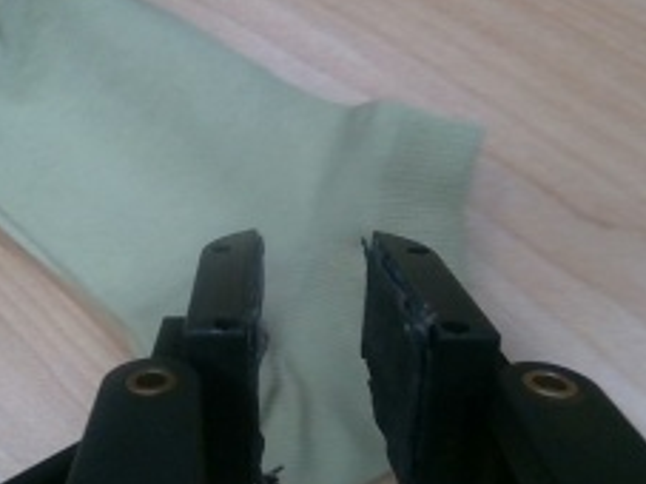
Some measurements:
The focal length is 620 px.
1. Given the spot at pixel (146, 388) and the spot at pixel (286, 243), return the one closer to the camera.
the spot at pixel (146, 388)
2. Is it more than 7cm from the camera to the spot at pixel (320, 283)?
yes
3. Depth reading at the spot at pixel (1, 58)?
17.6cm
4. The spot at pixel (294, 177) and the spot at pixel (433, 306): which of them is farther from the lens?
the spot at pixel (294, 177)
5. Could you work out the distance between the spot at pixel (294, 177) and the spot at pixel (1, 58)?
9.7cm
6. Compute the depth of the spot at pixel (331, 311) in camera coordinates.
14.3cm
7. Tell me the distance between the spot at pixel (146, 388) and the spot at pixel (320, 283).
8.4cm
